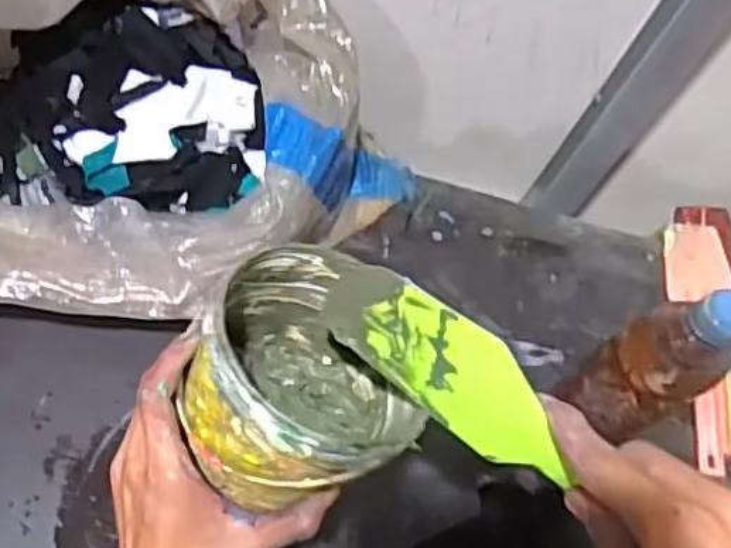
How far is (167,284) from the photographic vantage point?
0.668m

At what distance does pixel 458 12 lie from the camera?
81.2 cm

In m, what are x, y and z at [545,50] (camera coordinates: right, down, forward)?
(0.167, -0.224, 0.850)

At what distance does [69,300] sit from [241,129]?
9.69 inches

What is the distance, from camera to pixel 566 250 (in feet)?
2.863

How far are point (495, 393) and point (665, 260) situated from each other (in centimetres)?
53.6

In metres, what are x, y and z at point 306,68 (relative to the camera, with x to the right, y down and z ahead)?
(-0.056, -0.180, 0.699)

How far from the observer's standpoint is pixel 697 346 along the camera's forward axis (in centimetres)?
59.5

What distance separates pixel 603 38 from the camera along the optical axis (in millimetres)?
821

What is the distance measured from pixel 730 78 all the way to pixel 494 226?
25.5 centimetres

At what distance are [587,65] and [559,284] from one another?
218 millimetres

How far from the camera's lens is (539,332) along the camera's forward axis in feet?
2.661

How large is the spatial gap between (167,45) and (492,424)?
56.5 cm

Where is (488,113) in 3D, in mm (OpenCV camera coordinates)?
(127, -181, 949)

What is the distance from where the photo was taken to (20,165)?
717 millimetres

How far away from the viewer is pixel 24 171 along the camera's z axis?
0.718 meters

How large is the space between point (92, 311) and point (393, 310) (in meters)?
0.339

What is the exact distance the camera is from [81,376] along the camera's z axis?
0.697 metres
